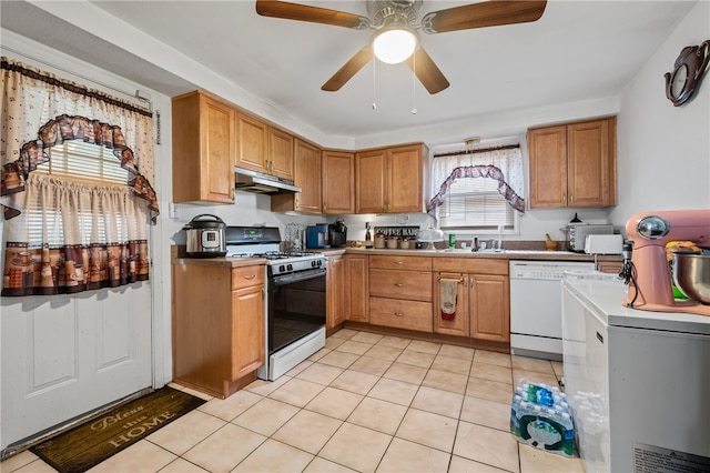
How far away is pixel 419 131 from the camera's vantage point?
3615mm

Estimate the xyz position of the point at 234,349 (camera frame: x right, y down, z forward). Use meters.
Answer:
(-0.85, 0.80, 2.12)

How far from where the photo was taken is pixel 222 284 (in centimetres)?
215

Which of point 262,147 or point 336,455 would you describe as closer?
point 336,455

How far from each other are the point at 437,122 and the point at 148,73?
278 cm

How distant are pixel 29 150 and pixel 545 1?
105 inches

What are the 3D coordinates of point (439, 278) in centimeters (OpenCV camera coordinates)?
(88, 43, 312)

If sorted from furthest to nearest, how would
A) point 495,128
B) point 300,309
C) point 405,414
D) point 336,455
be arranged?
1. point 495,128
2. point 300,309
3. point 405,414
4. point 336,455

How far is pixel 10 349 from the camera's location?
1.62 meters

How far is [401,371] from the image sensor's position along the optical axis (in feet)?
8.30

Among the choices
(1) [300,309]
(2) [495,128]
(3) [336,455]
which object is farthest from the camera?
(2) [495,128]

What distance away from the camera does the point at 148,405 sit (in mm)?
2051

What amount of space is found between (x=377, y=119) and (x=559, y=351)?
2.90 meters

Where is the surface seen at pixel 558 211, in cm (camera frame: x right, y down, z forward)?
(221, -27, 326)

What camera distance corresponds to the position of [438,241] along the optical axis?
369 cm

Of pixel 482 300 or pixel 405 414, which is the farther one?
pixel 482 300

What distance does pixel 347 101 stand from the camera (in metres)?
2.90

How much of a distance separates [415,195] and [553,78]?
1669 millimetres

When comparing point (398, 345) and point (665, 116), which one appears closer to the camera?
point (665, 116)

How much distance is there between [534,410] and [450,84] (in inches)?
96.1

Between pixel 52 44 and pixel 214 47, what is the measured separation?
2.86 ft

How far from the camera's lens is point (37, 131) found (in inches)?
66.6

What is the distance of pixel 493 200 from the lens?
359 cm
